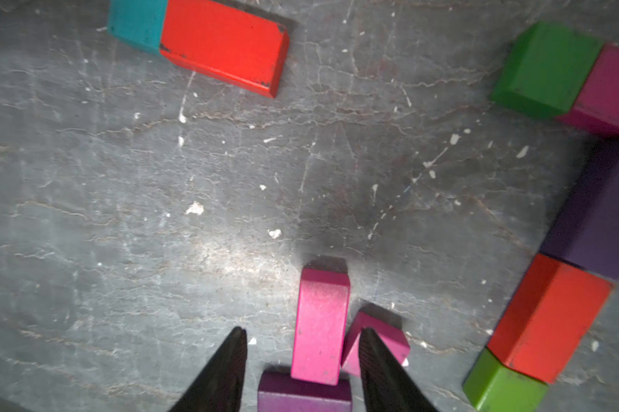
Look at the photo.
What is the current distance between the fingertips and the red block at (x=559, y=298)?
0.134 m
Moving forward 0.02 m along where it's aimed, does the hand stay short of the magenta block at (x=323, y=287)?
Yes
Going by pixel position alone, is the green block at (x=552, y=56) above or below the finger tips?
Above
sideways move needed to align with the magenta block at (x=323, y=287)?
Right 0.009 m
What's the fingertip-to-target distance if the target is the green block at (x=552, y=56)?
0.158 m
